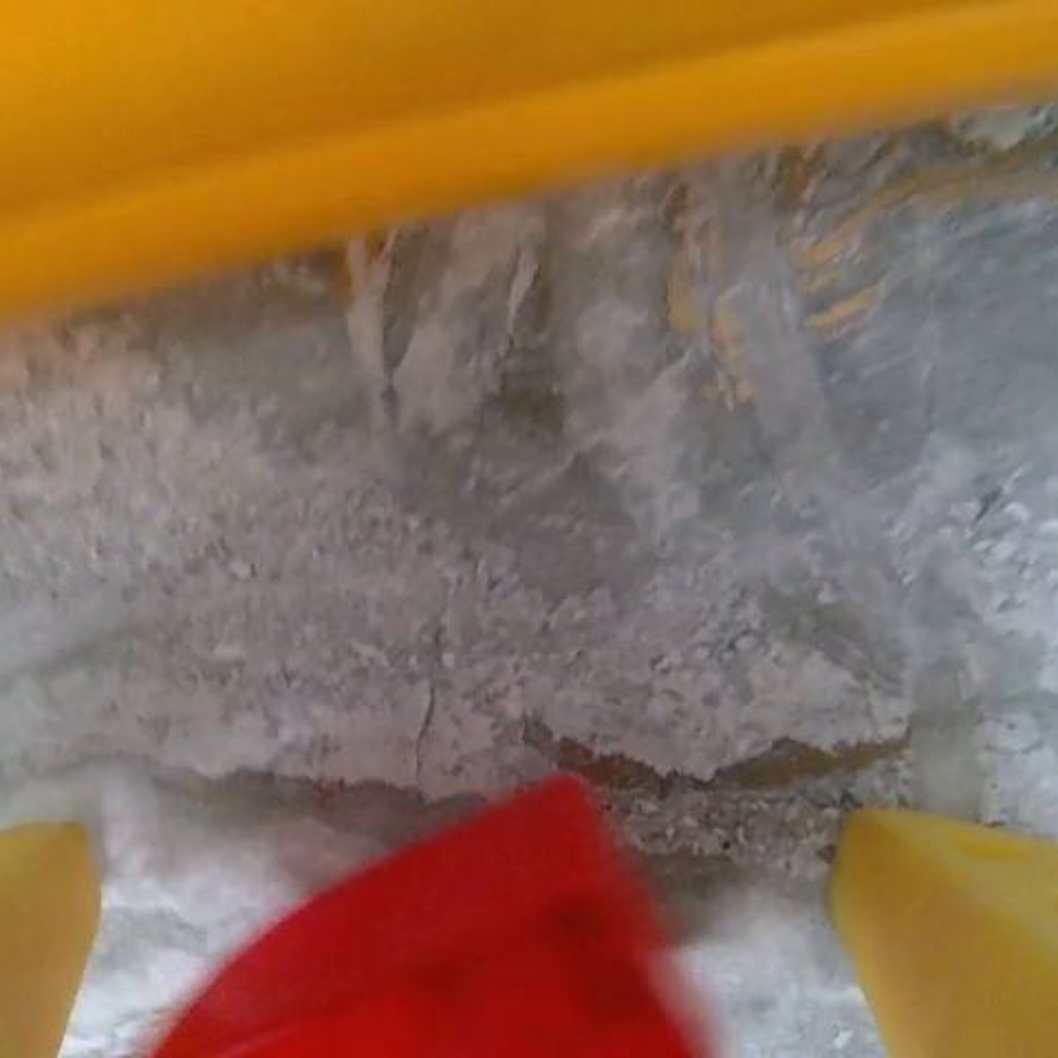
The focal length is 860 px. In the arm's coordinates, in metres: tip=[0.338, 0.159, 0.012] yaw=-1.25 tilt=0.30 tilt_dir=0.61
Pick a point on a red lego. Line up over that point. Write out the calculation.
Red lego: at (501, 937)
Where the gripper would land: (467, 855)
Offset right in the image ~ 0.004 m
Offset up in the image ~ 0.000 m
Image right, in the arm's axes = (cos(yaw), sin(yaw)) = (cos(-1.25), sin(-1.25)) = (0.315, -0.949)
Image up, in the arm's axes = (-sin(yaw), cos(yaw)) = (0.949, 0.315)
Move = offset right * image right + offset up * image up = 0.004 * (0.315, -0.949) + 0.000 * (0.949, 0.315) = (0.001, -0.004) m
Goal = tip + move = (0.338, 0.159) + (0.001, -0.004) = (0.339, 0.155) m
Distance to move = sqrt(0.001**2 + (-0.004)**2) = 0.004 m
Lined up before the move (within 0.02 m)? 0.004 < 0.02, so yes
